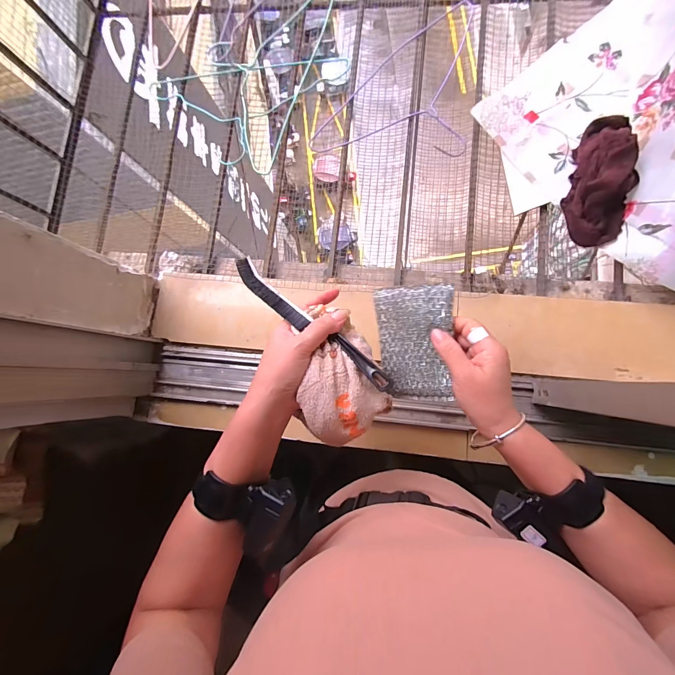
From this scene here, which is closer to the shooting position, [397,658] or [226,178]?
[397,658]

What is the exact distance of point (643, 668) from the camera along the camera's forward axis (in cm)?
16.1

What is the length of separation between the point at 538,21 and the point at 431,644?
850mm

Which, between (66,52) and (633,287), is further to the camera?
(66,52)

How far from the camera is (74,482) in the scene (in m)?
0.55

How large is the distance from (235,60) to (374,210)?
39.2 cm

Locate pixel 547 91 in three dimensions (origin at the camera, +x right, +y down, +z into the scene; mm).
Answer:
(335, -391, 508)

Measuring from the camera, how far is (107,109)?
0.69 metres

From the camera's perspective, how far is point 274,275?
1.834 feet

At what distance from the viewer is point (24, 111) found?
0.57 m

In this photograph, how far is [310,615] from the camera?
19.7 centimetres

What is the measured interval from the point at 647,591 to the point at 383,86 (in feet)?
2.46

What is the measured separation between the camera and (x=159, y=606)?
0.964 ft

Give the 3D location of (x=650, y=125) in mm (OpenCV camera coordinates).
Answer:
(445, -301, 448)

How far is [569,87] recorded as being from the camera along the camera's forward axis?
504 mm

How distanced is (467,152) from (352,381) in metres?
0.46

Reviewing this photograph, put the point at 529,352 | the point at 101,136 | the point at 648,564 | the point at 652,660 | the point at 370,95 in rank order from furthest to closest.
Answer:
the point at 101,136, the point at 370,95, the point at 529,352, the point at 648,564, the point at 652,660

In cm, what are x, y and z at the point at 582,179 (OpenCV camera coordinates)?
(35.8, -23.1, 46.6)

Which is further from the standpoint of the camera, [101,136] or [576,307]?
[101,136]

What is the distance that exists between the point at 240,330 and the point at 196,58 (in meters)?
0.53

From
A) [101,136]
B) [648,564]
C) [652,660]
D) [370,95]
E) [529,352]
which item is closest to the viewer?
[652,660]

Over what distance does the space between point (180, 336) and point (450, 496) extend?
0.46 m

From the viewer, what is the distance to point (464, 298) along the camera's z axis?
1.586 ft
